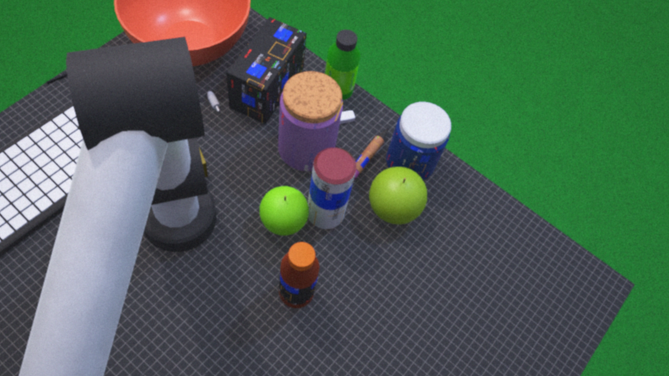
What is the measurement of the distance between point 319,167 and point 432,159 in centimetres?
18.9

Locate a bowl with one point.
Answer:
[185,14]

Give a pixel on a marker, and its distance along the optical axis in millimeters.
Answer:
[370, 152], 890 millimeters

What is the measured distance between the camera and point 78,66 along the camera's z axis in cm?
41.0

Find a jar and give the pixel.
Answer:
(308,118)

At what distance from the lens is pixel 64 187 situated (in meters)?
0.809

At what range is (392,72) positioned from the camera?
7.270 feet

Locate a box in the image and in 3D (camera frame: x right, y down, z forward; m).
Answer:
[265,69], at (-0.098, -0.168, 0.859)

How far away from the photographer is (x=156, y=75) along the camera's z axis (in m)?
0.416

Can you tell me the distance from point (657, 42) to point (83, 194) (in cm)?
257.4

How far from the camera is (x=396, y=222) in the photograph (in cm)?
81.9

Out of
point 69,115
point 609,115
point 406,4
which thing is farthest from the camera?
point 406,4

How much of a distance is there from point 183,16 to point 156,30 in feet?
0.175

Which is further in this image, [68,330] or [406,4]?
[406,4]

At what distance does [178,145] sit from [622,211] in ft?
6.089

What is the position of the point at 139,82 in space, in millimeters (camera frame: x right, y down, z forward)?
(-133, -72, 413)

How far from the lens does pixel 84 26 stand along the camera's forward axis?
216.8 centimetres

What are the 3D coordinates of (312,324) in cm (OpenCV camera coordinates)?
(-2.8, 17.4, 77.0)

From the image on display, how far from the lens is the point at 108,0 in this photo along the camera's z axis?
2.242 meters

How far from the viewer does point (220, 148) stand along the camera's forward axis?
88.5 cm

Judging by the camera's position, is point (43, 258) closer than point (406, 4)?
Yes
